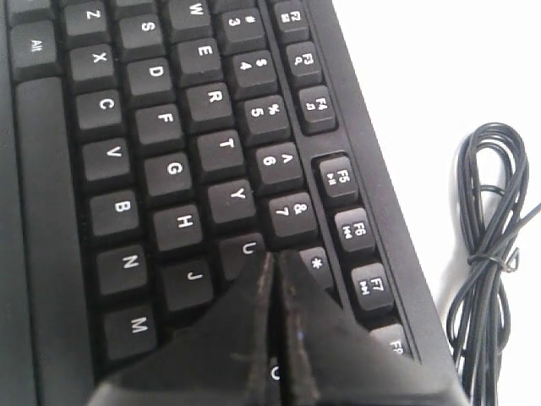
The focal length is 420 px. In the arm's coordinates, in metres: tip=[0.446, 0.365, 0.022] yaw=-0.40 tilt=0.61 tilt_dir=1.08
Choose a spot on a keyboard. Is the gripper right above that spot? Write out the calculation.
Keyboard: at (168, 168)
Where the gripper would land: (270, 301)
Gap right in the image ≈ -0.036 m
Gap up in the image ≈ 0.044 m
Image right, in the arm's axes = (cos(yaw), sin(yaw)) = (cos(-0.40), sin(-0.40)) = (0.921, -0.389)
Image up, in the arm's axes = (-sin(yaw), cos(yaw)) = (0.389, 0.921)
Move = gap right × image right + gap up × image up = -0.036 × (0.921, -0.389) + 0.044 × (0.389, 0.921) = (-0.016, 0.055) m
New position = tip + move = (0.446, 0.365) + (-0.016, 0.055) = (0.430, 0.420) m
Length of the move = √((-0.016)² + 0.055²) = 0.057 m
Lined up (within 0.02 m)? 0.057 ≥ 0.02, so no
